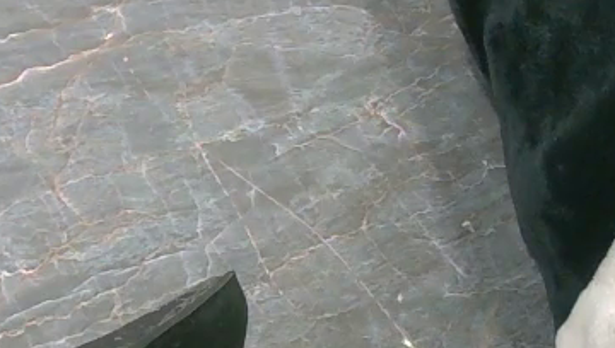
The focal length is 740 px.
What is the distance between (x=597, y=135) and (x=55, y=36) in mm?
220

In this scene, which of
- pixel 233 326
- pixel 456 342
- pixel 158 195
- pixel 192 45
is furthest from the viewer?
pixel 192 45

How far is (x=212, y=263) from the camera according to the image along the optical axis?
249 mm

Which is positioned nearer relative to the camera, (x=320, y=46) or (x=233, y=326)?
(x=233, y=326)

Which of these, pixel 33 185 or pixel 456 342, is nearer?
pixel 456 342

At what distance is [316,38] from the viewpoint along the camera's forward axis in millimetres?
320

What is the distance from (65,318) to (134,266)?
0.97 inches

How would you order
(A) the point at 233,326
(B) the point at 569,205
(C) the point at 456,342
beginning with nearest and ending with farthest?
(A) the point at 233,326 → (B) the point at 569,205 → (C) the point at 456,342

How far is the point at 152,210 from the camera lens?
0.856ft

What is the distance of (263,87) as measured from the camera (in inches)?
11.80

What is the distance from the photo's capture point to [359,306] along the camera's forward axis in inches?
9.50

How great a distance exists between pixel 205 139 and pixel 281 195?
0.037 m

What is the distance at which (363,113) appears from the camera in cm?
29.4

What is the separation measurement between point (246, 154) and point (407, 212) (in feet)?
0.203

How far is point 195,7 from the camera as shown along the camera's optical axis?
326 millimetres

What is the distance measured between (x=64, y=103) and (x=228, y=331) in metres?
0.170

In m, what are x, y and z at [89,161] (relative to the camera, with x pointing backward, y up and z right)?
(-0.273, 0.004, -0.072)

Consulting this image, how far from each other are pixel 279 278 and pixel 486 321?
70mm

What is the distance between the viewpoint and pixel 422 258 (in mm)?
254

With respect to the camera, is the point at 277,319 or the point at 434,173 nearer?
the point at 277,319

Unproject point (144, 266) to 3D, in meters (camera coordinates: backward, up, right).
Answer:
(-0.248, -0.030, -0.050)

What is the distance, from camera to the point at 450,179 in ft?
0.906

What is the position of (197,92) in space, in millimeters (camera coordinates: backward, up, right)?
(-295, 30, -40)
